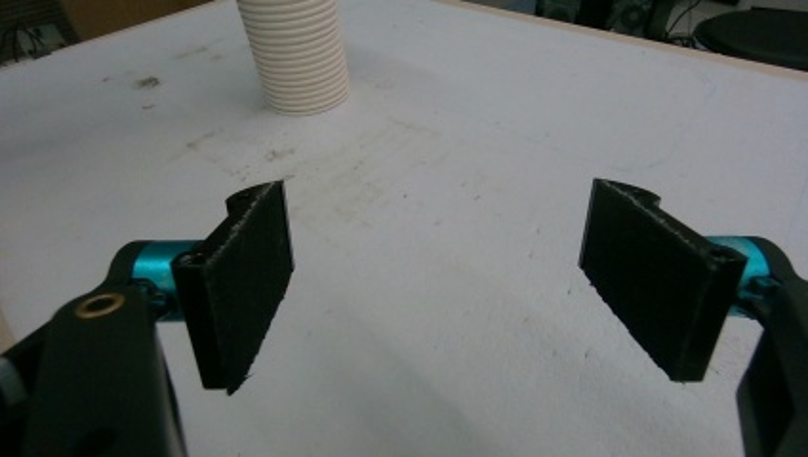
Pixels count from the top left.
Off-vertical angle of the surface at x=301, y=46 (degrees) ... 3
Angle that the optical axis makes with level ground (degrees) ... 45
